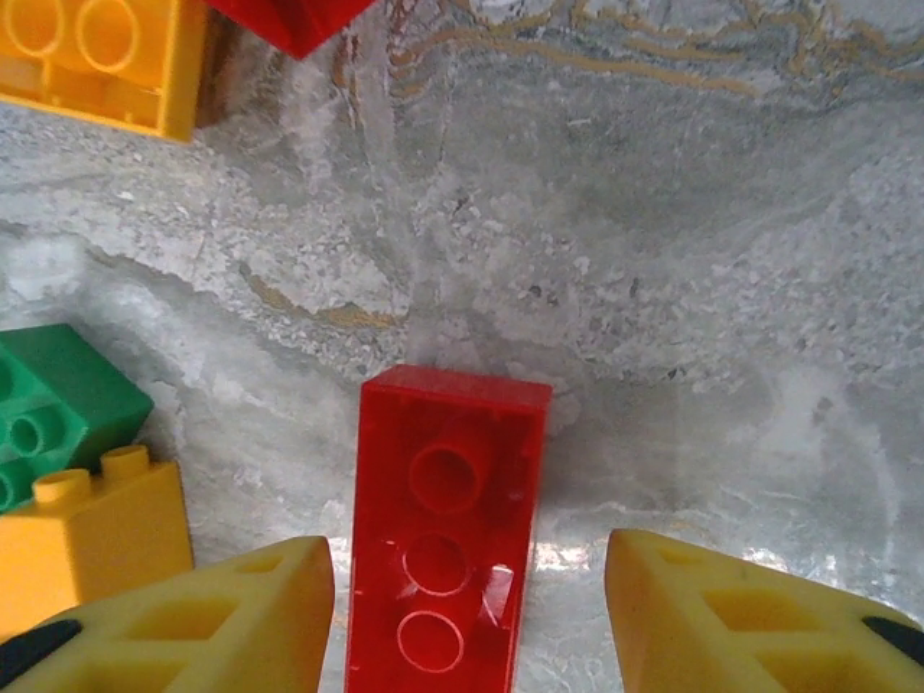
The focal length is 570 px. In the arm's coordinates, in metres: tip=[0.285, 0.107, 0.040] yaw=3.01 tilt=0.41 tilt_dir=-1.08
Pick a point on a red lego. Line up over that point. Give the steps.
Red lego: at (451, 441)
Where the gripper would land: (478, 544)
Gap right in the picture ≈ -0.003 m
Gap up in the picture ≈ 0.020 m
Picture right, in the arm's axes = (cos(yaw), sin(yaw)) = (cos(3.01), sin(3.01)) = (-0.991, 0.131)
Picture up, in the arm's axes = (-sin(yaw), cos(yaw)) = (-0.131, -0.991)
Move = gap right · picture right + gap up · picture up = -0.003 · (-0.991, 0.131) + 0.020 · (-0.131, -0.991) = (0.000, -0.020) m
New position = tip + move = (0.285, 0.107) + (0.000, -0.020) = (0.285, 0.087) m
Distance to move = √(0.000² + (-0.020)²) = 0.02000 m
Lined up to begin with (within 0.02 m)? 0.02000 ≥ 0.02, so no
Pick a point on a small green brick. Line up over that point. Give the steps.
Small green brick: at (68, 404)
Where the gripper would land: (478, 544)
Gap right in the picture ≈ -0.088 m
Gap up in the picture ≈ 0.023 m
Picture right, in the arm's axes = (cos(yaw), sin(yaw)) = (cos(3.01), sin(3.01)) = (-0.991, 0.131)
Picture up, in the arm's axes = (-sin(yaw), cos(yaw)) = (-0.131, -0.991)
Move = gap right · picture right + gap up · picture up = -0.088 · (-0.991, 0.131) + 0.023 · (-0.131, -0.991) = (0.084, -0.034) m
New position = tip + move = (0.285, 0.107) + (0.084, -0.034) = (0.369, 0.073) m
Distance to move = √(0.084² + (-0.034)²) = 0.091 m
Lined up to begin with (within 0.02 m)? 0.091 ≥ 0.02, so no
